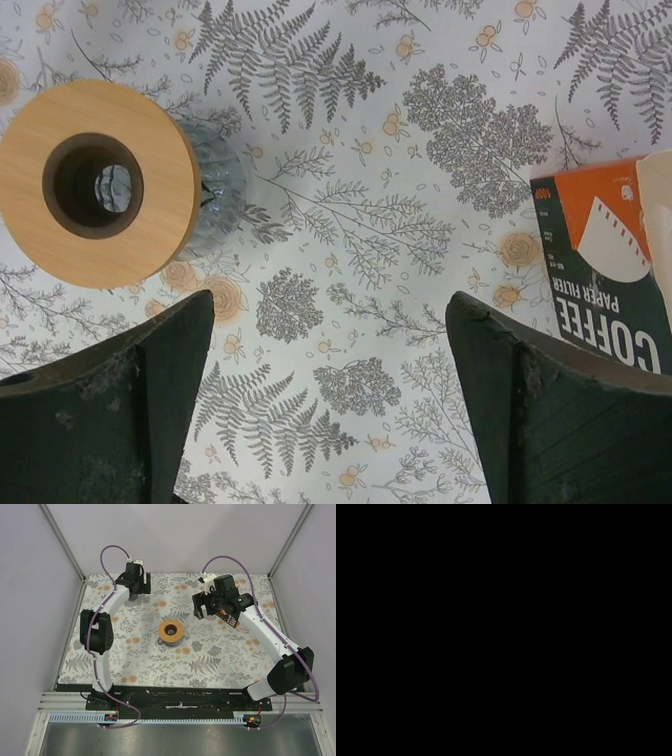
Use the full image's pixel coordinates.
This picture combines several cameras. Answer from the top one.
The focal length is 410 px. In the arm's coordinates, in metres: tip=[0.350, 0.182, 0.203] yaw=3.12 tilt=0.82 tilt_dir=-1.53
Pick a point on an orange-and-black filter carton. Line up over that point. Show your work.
Orange-and-black filter carton: at (599, 273)
Going straight down, the gripper lands at: (344, 259)
Error right in the image: about 0.162 m
Error up in the image: about -0.003 m
Image right, in the arm's axes = (cos(yaw), sin(yaw)) = (cos(3.12), sin(3.12)) = (-1.000, 0.022)
Image up, in the arm's axes = (-sin(yaw), cos(yaw)) = (-0.022, -1.000)
Move = error right * image right + error up * image up = 0.162 * (-1.000, 0.022) + (-0.003) * (-0.022, -1.000) = (-0.162, 0.007) m
Goal = tip + move = (0.350, 0.182) + (-0.162, 0.007) = (0.188, 0.189) m
Distance to move = sqrt((-0.162)^2 + 0.007^2) = 0.162 m
Lined up before the move (within 0.02 m)? 0.162 >= 0.02, so no
